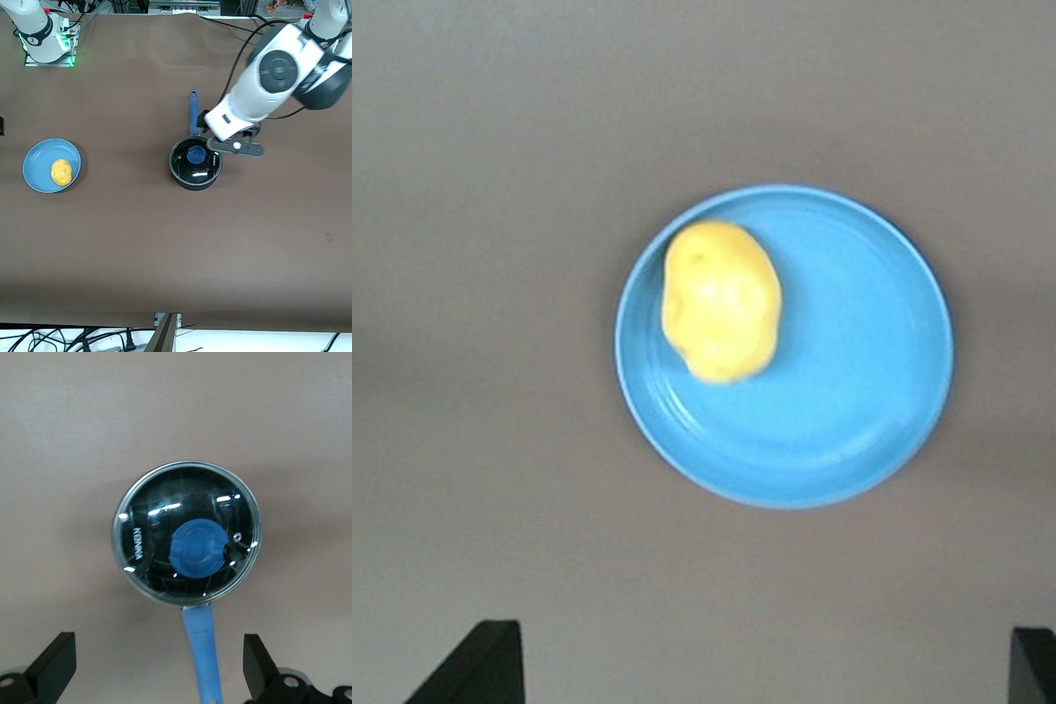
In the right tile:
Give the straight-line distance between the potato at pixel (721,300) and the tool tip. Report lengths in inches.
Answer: The potato at pixel (721,300) is 12.0 in away.
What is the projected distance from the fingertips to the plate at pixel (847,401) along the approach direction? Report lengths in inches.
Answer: The plate at pixel (847,401): 14.0 in.
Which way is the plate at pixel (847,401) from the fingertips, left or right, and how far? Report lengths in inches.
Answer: For the plate at pixel (847,401): 1.0 in to the right.
